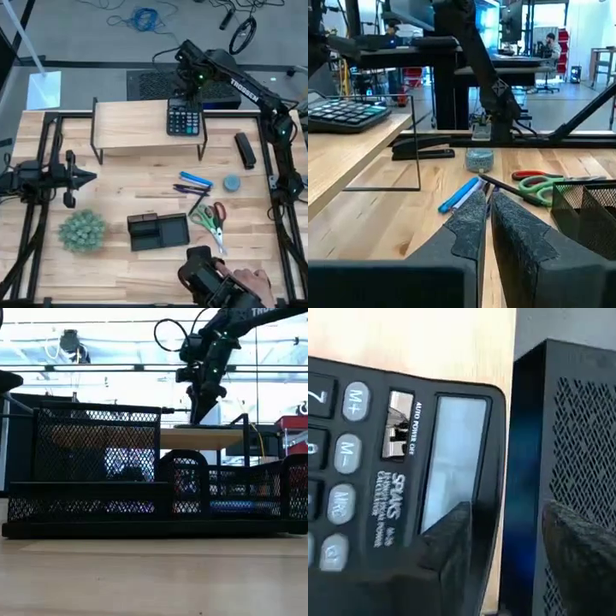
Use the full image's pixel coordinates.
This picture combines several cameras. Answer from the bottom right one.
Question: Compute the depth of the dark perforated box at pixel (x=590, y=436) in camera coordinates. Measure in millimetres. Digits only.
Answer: 520

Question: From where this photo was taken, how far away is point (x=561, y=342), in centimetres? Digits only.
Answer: 49.6

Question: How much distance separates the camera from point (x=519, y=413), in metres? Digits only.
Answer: 0.569

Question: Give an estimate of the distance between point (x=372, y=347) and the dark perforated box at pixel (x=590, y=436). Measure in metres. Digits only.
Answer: 0.475

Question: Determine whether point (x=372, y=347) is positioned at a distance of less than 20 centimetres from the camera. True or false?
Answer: True

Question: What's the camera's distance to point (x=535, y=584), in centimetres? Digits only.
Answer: 51.0

